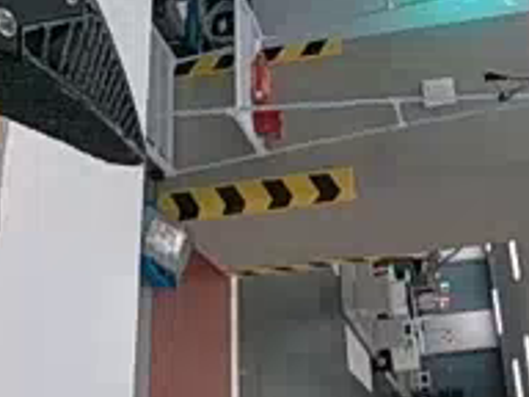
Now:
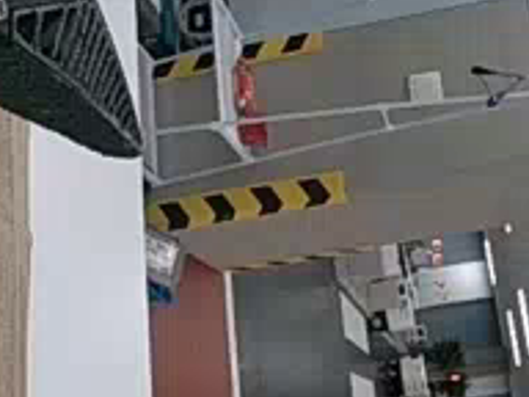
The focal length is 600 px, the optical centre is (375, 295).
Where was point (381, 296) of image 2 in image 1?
[387, 334]
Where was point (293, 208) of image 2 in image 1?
[302, 203]
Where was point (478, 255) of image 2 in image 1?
[485, 303]
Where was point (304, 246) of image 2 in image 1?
[312, 250]
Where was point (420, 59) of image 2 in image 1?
[433, 65]
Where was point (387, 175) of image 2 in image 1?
[397, 172]
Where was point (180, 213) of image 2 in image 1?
[191, 203]
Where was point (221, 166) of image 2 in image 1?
[235, 158]
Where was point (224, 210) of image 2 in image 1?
[234, 202]
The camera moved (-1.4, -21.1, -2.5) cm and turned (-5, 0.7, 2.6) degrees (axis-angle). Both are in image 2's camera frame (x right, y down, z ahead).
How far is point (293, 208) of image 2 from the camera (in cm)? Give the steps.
Match in image 1: (302, 203)
Lens distortion: small
Without the rotation = (302, 203) rotated by (5, -0.7, -2.6) degrees = (288, 152)
Parallax in y = 152 − 208 = -56 px
Pixels from centre = 152 − 295 = -143 px
Depth = (focal length × move down − pixels from centre × move ahead) ÷ parallax = (600 × (-21.1) − (-143) × (-2.5)) ÷ (-56) = (-12660 − 357.5) ÷ (-56) = -13017.5 ÷ (-56) = 232.5 cm
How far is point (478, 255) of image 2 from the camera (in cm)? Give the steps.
Match in image 1: (485, 303)
Lens distortion: small
Without the rotation = (485, 303) rotated by (5, -0.7, -2.6) degrees = (477, 246)
Parallax in y = 246 − 255 = -9 px, too small to triangulate
Depth ≈ 1212.1 cm
